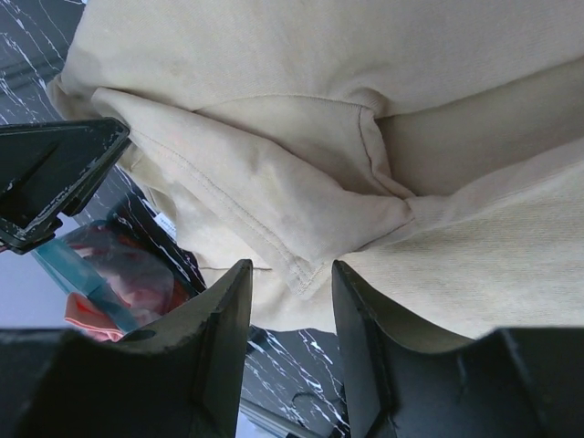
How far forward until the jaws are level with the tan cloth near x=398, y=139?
0.9 inches
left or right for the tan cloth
Right
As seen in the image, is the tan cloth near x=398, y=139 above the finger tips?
Yes
